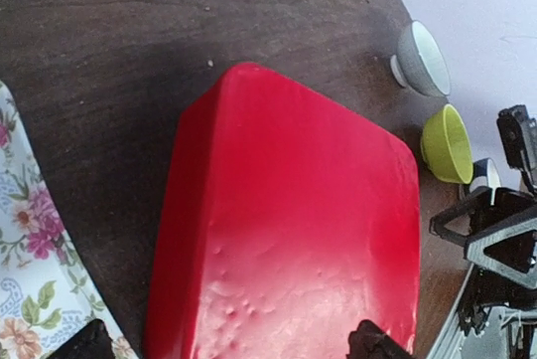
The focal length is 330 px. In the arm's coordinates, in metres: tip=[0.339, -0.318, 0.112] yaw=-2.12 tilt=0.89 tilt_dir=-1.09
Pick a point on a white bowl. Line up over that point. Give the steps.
White bowl: at (419, 68)
Going straight down, the gripper lands at: (165, 317)
Gap right in the image ≈ 0.306 m
Gap up in the image ≈ 0.248 m
Image right, in the arm's axes = (cos(yaw), sin(yaw)) = (cos(-2.12), sin(-2.12)) = (-0.522, -0.853)
Image up, in the arm's axes = (-sin(yaw), cos(yaw)) = (0.853, -0.522)
Move = gap right × image right + gap up × image up = 0.306 × (-0.522, -0.853) + 0.248 × (0.853, -0.522) = (0.052, -0.390) m
New position = tip + move = (0.339, -0.318) + (0.052, -0.390) = (0.391, -0.708) m
Length of the move = √(0.052² + (-0.390)²) = 0.393 m
Lined up before the move (within 0.02 m)? 0.393 ≥ 0.02, so no
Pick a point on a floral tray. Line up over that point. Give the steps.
Floral tray: at (17, 289)
Going straight down, the gripper lands at: (165, 317)
Gap right in the image ≈ -0.067 m
Gap up in the image ≈ 0.004 m
Image right, in the arm's axes = (cos(yaw), sin(yaw)) = (cos(-2.12), sin(-2.12)) = (-0.522, -0.853)
Image up, in the arm's axes = (-sin(yaw), cos(yaw)) = (0.853, -0.522)
Move = gap right × image right + gap up × image up = -0.067 × (-0.522, -0.853) + 0.004 × (0.853, -0.522) = (0.038, 0.055) m
New position = tip + move = (0.339, -0.318) + (0.038, 0.055) = (0.377, -0.263) m
Length of the move = √(0.038² + 0.055²) = 0.067 m
Lined up before the move (within 0.02 m)? 0.067 ≥ 0.02, so no
